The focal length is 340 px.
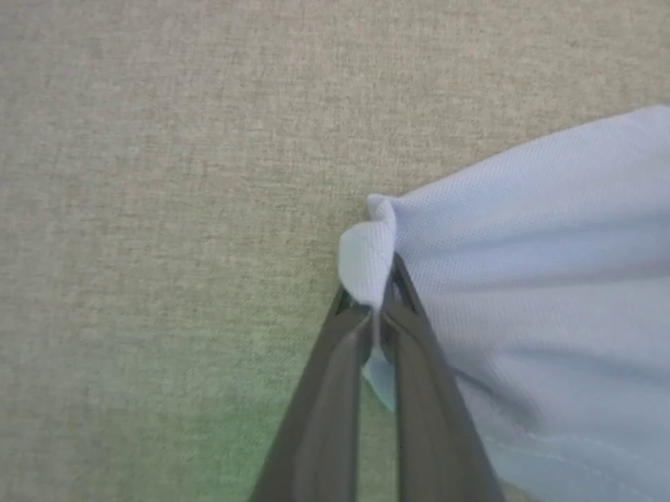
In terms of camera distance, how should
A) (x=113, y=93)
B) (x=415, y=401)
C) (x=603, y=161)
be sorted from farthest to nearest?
(x=113, y=93) > (x=603, y=161) > (x=415, y=401)

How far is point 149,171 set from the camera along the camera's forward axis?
0.378 ft

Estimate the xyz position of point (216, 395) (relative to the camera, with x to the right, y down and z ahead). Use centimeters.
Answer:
(-3.4, 4.2, 10.2)

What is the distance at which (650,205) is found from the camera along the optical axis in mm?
97

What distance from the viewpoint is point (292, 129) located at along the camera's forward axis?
11.1 centimetres

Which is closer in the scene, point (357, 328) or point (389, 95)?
point (357, 328)

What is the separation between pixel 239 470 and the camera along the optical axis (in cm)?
9.9

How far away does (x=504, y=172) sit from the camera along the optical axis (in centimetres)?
10.1

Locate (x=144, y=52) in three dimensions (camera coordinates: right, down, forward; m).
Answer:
(-0.068, -0.072, 0.124)

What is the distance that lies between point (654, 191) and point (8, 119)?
0.223 meters

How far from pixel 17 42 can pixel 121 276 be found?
0.109m

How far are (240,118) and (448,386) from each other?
10.1 cm

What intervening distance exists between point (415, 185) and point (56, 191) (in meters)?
0.119

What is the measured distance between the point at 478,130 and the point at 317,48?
62 millimetres

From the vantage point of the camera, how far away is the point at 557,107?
102 mm

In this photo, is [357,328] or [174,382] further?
[174,382]

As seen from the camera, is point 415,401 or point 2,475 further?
point 2,475

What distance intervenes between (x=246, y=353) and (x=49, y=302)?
0.067 meters

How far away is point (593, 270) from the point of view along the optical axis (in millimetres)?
104

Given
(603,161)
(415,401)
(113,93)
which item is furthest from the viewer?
(113,93)

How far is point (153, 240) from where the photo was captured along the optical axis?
111 millimetres

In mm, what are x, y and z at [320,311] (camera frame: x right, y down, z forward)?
(-4, 18, 102)

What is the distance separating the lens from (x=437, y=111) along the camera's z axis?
0.350 feet
